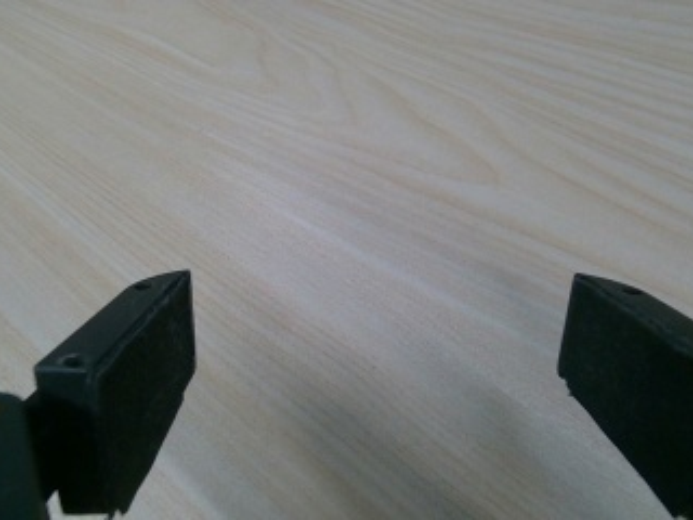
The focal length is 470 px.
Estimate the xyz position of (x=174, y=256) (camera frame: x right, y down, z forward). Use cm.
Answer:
(-5.7, -0.1, 15.3)

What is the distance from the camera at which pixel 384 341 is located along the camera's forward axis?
13.4 centimetres

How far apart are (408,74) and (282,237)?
0.087 metres

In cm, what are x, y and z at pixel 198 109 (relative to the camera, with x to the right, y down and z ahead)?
(-6.0, -6.0, 18.6)

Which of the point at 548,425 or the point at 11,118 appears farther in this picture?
the point at 11,118

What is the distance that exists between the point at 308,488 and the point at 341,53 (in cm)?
16.5

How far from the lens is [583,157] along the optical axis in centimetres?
16.2

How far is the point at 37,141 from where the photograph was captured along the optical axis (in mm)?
183

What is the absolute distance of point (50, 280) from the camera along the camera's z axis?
0.496 feet

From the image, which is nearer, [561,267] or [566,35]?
[561,267]

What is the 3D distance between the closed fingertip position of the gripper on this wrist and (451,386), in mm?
39

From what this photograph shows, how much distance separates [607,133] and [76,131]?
0.658 feet

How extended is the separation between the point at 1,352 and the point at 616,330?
0.163 metres

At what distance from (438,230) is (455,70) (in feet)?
0.250

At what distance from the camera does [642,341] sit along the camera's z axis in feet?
0.246

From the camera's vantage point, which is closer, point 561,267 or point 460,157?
point 561,267

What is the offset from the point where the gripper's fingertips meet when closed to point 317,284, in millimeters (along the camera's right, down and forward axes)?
(-14, 1, 32)

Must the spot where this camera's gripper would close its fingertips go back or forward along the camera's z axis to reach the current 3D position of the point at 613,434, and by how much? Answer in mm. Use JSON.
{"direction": "back", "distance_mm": 31}

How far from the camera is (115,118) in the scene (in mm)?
187

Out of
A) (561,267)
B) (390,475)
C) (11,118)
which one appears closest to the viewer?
(390,475)

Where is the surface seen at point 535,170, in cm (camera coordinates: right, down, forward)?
(6.4, -3.0, 16.1)

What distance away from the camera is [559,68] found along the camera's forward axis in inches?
7.23

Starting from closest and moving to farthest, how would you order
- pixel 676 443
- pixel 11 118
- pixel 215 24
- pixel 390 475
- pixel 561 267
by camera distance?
pixel 676 443, pixel 390 475, pixel 561 267, pixel 11 118, pixel 215 24

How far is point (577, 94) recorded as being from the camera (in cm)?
17.7

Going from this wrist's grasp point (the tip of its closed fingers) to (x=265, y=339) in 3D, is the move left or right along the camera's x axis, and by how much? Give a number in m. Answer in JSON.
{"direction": "left", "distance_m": 0.029}

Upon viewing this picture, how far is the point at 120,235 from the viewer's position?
0.158 meters
